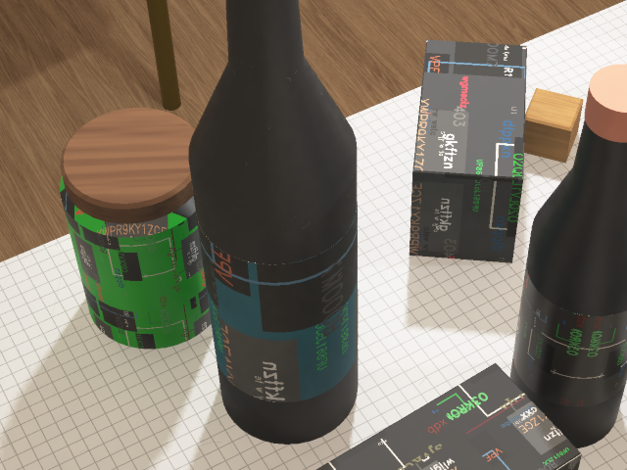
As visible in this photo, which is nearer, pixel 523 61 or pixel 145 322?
pixel 145 322

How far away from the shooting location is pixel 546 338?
2.112ft

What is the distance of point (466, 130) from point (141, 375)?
0.23m

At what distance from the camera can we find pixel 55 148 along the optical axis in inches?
75.72

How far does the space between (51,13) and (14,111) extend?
22.9cm

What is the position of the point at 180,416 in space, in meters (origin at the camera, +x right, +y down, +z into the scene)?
(-0.073, 0.099, 0.724)

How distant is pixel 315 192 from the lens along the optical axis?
1.880 feet

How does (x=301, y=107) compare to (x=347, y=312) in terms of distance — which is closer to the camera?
(x=301, y=107)

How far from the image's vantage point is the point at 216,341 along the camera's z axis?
68.0 cm

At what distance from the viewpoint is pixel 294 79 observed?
551 millimetres

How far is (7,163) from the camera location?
190.6 centimetres

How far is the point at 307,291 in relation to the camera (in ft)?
2.02

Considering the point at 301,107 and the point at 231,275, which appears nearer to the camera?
the point at 301,107

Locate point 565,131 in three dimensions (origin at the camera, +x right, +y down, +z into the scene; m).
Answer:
(0.157, -0.064, 0.822)

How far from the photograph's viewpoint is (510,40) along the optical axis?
6.736 ft

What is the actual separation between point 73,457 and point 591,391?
27.4cm

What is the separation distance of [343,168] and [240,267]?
6.8 cm

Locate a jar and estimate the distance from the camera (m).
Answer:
(136,226), 0.676 m
